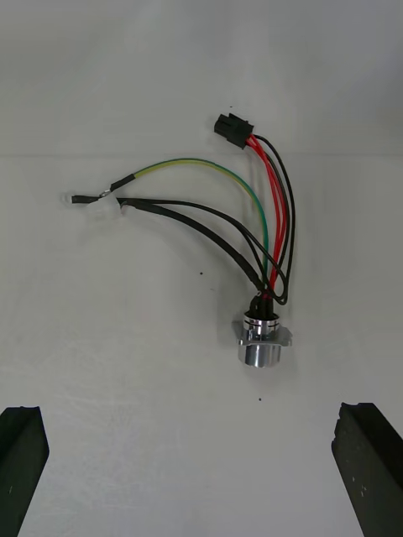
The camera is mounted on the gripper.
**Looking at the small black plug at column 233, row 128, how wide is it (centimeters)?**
1.6 centimeters

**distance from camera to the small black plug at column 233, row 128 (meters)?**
0.223 meters

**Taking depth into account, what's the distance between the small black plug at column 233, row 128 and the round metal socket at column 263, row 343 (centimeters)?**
14.3 centimeters

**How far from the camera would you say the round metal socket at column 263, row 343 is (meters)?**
0.194 meters

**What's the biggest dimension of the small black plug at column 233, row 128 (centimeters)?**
2.5 centimeters

